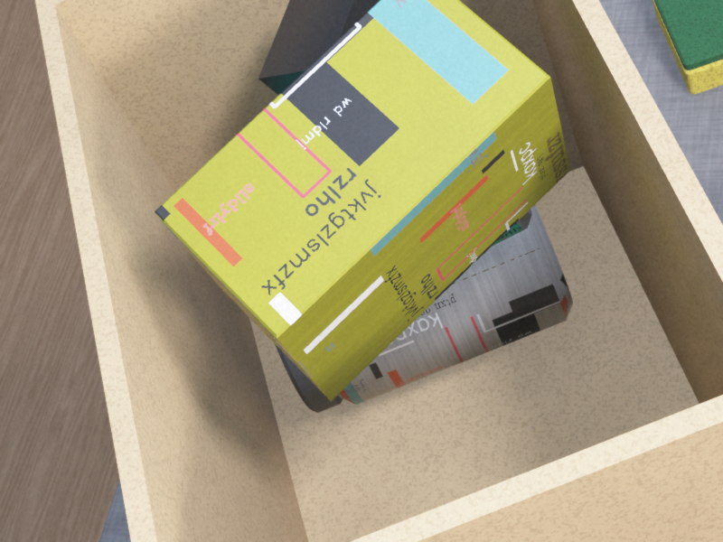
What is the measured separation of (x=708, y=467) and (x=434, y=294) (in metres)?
0.154

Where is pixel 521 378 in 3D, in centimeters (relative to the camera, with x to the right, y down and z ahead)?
(7.3, 5.0, 72.5)

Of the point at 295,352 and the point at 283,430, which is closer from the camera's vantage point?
the point at 295,352

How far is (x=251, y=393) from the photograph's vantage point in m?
0.718

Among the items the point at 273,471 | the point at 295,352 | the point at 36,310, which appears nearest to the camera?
the point at 295,352

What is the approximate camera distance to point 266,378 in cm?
77.0

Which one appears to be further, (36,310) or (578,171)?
(36,310)

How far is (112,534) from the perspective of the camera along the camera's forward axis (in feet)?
2.453

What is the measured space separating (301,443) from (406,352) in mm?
81

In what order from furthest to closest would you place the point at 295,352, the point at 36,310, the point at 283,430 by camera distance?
1. the point at 36,310
2. the point at 283,430
3. the point at 295,352

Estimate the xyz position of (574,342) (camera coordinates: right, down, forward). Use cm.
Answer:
(9.8, 3.3, 72.8)

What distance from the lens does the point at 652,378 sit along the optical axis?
0.704 metres

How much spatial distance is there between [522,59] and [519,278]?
0.177 m

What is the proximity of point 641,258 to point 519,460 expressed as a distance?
105 millimetres

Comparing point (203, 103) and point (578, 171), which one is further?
point (578, 171)

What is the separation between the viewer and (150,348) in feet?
1.839

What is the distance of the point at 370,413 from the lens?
2.426 feet

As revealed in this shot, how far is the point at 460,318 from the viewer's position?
2.259 ft

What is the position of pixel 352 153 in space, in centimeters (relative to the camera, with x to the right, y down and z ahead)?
(-0.3, -3.9, 52.4)

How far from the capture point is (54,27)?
628 millimetres

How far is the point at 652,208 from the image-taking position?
563 mm

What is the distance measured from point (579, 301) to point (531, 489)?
307 millimetres

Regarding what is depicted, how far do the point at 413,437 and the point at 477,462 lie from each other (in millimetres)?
35
